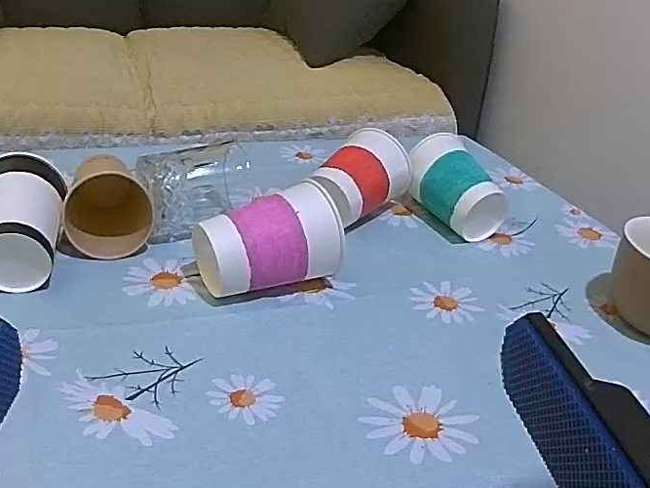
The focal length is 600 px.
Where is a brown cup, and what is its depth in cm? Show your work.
Position in the image: (107, 211)
Edges: (63, 207), (151, 207)
Size in pixels = 151 - 63 = 88 px
True size ~ 6.8 cm
Distance = focal length * true size / size in pixels = 600 * 6.8 / 88 = 46.4 cm
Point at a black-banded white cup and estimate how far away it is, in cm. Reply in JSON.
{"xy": [20, 189], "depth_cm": 40.9}
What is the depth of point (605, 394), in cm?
8.0
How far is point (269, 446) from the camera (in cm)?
29.1
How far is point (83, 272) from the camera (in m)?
0.426
